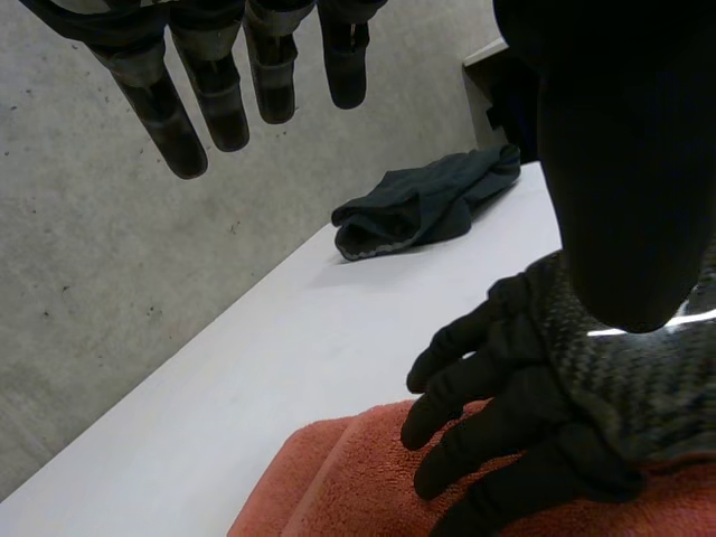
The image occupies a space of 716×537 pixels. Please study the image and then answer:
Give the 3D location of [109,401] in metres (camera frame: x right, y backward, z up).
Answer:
(-0.347, -0.604, -0.179)

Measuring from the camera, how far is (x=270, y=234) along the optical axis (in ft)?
2.794

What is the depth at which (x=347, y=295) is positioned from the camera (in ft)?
1.833

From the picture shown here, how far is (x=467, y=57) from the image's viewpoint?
1643 millimetres

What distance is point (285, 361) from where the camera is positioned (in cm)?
47.6

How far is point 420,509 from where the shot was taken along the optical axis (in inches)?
8.45

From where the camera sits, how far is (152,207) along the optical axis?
0.681m

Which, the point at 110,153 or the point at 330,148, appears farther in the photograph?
the point at 330,148

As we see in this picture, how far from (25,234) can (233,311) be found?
300 millimetres

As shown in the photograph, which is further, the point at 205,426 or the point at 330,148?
the point at 330,148

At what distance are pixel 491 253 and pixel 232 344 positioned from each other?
0.359 m

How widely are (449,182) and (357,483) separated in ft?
1.361

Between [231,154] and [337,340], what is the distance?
0.489 meters

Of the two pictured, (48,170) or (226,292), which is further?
(226,292)

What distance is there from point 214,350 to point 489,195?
0.430 m

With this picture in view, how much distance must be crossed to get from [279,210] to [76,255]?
1.228 feet

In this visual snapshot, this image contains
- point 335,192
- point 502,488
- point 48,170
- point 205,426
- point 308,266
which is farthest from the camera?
point 335,192

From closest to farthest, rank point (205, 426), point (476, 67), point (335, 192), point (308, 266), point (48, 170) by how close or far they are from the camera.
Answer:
point (205, 426), point (48, 170), point (308, 266), point (335, 192), point (476, 67)

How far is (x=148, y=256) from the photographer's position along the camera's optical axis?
668mm

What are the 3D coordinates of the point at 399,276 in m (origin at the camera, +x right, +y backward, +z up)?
(0.050, -0.538, -0.006)

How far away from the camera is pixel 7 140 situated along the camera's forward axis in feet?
1.802

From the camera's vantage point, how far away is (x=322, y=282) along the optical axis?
0.648 metres

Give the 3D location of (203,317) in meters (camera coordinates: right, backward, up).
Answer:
(-0.258, -0.726, -0.074)
